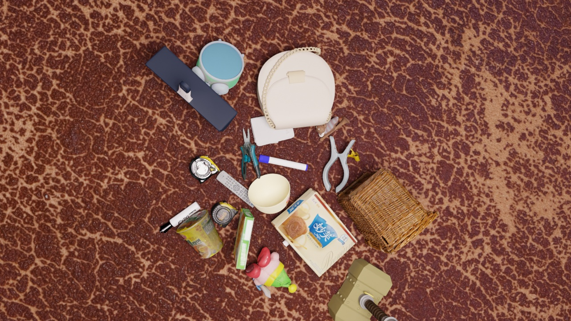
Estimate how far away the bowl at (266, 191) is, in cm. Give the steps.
Edges: (247, 193), (290, 193)
Real size ~ 12.0 cm
Size in pixels = 290 - 247 = 43 px
Focal length ~ 410 px
Distance from the camera = focal length * real size / size in pixels = 410 * 12.0 / 43 = 114.4 cm
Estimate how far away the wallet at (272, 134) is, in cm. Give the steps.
Edges: (252, 131), (294, 132)
Real size ~ 12.0 cm
Size in pixels = sqrt((294 - 252)**2 + (132 - 131)**2) = 42 px
Distance from the camera = focal length * real size / size in pixels = 410 * 12.0 / 42 = 117.1 cm
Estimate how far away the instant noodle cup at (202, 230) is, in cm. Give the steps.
Edges: (189, 216), (215, 254)
Real size ~ 12.6 cm
Size in pixels = sqrt((215 - 189)**2 + (254 - 216)**2) = 46 px
Distance from the camera = focal length * real size / size in pixels = 410 * 12.6 / 46 = 112.3 cm
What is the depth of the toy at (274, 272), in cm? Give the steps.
Edges: (261, 250), (294, 292)
Real size ~ 15.3 cm
Size in pixels = sqrt((294 - 261)**2 + (292 - 250)**2) = 53 px
Distance from the camera = focal length * real size / size in pixels = 410 * 15.3 / 53 = 118.4 cm
